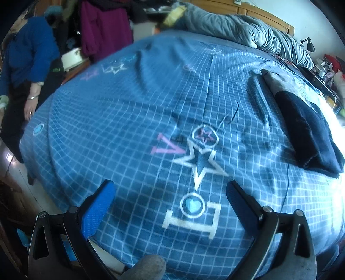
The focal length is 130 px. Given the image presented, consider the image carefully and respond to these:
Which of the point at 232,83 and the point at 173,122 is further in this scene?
the point at 232,83

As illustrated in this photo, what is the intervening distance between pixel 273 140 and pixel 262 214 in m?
0.174

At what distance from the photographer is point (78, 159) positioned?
148mm

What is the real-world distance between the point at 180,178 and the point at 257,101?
0.785ft

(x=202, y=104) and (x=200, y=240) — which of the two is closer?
(x=200, y=240)

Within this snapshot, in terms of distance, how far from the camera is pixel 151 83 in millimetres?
251

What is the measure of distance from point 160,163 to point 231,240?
120mm

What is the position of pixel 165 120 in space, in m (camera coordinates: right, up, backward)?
(-0.009, 0.034, -0.191)

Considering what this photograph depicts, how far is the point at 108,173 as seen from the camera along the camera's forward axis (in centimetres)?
14.0

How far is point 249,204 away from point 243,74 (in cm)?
39.9

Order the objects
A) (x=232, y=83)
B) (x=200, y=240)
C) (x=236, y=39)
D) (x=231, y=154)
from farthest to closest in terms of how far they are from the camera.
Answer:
(x=236, y=39) → (x=232, y=83) → (x=231, y=154) → (x=200, y=240)

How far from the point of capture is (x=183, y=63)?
0.323 metres

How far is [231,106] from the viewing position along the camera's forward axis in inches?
8.58

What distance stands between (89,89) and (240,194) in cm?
34.3

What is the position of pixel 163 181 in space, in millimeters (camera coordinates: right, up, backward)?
(-9, -41, -138)

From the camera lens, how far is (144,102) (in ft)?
0.705

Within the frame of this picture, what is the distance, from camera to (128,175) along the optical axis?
0.140m

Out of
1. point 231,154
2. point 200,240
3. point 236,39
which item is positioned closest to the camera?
point 200,240

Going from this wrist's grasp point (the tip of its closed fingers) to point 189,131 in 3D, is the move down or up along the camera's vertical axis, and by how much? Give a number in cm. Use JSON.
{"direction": "up", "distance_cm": 5.1}

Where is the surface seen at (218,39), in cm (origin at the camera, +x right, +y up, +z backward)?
(34.6, 78.4, -71.9)

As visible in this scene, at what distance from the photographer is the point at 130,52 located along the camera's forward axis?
39.8 cm

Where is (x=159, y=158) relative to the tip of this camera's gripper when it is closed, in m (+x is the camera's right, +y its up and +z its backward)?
(-0.015, 0.017, -0.023)

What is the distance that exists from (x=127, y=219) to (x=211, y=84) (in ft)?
0.954

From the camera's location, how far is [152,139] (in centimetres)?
17.0

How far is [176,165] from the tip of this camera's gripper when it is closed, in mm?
22

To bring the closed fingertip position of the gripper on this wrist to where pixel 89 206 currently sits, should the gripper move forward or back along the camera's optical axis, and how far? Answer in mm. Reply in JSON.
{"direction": "back", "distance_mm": 63}

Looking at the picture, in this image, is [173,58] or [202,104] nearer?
[202,104]
